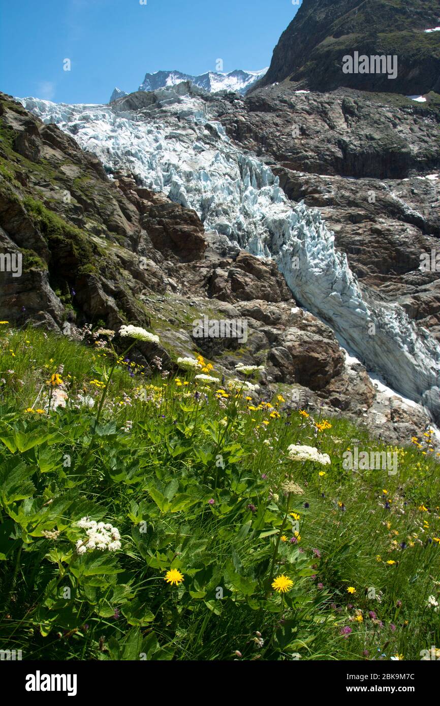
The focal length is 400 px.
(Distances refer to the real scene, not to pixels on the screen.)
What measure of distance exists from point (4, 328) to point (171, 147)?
50.0m

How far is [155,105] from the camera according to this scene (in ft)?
198

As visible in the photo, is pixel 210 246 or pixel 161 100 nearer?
pixel 210 246

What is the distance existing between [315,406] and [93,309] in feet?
32.4

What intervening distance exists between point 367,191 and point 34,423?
8177cm

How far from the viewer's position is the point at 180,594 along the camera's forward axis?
5.91 ft

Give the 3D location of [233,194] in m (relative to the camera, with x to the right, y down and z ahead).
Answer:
(1.64, -18.60, 46.72)

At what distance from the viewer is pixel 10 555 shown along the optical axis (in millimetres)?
1599

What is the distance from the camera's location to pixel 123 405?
411 centimetres

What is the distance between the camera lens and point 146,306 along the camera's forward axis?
78.6 ft

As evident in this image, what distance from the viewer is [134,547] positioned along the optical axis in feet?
6.33

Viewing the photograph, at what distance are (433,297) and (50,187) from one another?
5363cm

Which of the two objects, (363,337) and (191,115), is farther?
(191,115)

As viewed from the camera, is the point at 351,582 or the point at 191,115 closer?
the point at 351,582

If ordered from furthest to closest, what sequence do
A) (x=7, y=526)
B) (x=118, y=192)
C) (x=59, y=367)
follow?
(x=118, y=192) > (x=59, y=367) > (x=7, y=526)

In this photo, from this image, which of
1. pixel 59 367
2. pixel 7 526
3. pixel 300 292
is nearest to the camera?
pixel 7 526

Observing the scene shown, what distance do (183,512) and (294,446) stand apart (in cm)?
77

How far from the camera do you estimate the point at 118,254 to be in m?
23.7

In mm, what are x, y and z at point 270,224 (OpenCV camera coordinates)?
(5525, -14164, 44031)

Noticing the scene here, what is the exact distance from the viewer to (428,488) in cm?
554

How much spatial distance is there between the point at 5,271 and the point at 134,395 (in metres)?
5.10

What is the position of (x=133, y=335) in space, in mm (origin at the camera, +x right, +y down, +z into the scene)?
(-587, -119, 2703)
